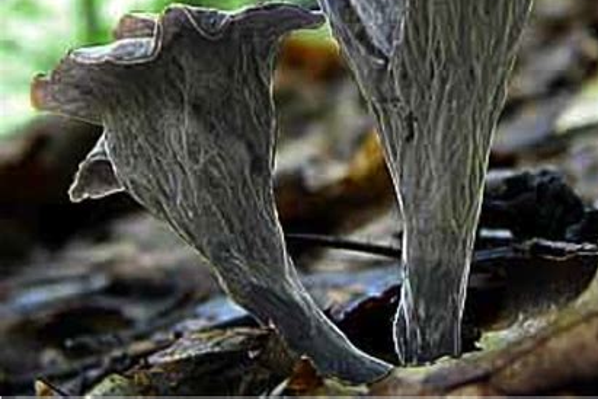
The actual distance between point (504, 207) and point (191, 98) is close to 7.0 centimeters.
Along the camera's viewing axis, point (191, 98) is 25.0 centimeters out.
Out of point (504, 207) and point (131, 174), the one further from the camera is point (504, 207).
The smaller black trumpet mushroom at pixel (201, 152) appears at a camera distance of 25.1 centimeters.
